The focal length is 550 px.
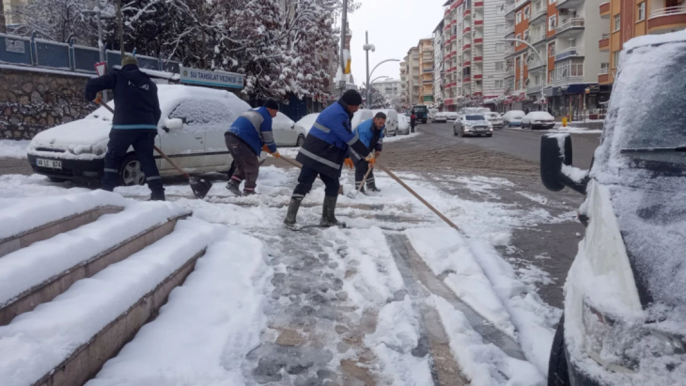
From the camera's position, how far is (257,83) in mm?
27500

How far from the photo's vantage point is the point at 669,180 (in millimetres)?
2158

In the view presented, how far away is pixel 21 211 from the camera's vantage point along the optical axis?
3.25 m

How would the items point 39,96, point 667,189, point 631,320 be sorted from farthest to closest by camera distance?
point 39,96
point 667,189
point 631,320

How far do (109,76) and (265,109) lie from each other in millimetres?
2255

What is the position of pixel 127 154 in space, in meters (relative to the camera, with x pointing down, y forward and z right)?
(-0.55, 7.73, -3.02)

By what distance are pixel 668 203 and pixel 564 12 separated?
5884cm

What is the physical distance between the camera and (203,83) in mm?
22250

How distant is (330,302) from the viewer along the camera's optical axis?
12.5ft

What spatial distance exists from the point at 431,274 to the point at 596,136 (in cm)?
2585

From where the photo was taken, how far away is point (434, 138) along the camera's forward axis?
29250mm

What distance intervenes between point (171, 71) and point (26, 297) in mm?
22340

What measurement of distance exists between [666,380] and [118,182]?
7.20 metres

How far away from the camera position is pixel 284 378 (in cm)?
276

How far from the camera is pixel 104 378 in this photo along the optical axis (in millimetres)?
2500

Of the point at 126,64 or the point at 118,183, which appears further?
the point at 118,183

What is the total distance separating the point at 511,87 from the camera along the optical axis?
72062 mm

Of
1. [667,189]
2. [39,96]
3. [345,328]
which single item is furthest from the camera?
[39,96]

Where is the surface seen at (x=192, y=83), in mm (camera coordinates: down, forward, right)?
(-4421, 22250, -6082)

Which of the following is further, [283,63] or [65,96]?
[283,63]

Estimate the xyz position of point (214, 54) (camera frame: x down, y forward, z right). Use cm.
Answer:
(-662, 2622, -611)

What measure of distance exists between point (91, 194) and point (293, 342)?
6.58 feet

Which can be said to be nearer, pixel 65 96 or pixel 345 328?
pixel 345 328
